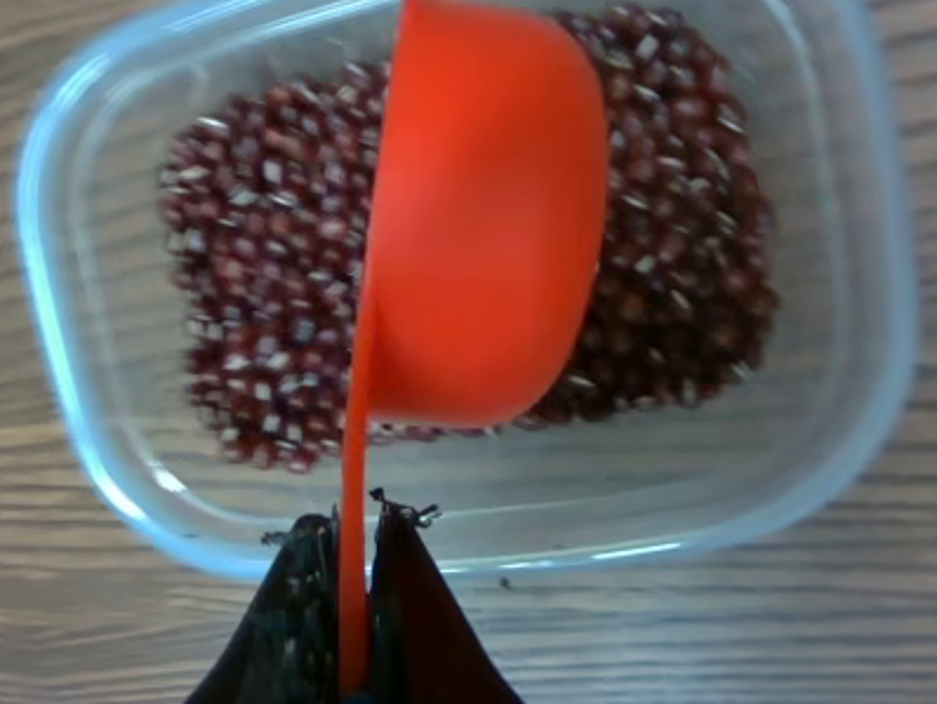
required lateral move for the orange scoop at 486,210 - Right.
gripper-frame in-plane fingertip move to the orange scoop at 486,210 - 1.5 cm right, 3.8 cm up.
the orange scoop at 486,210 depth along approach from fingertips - 2.1 cm.
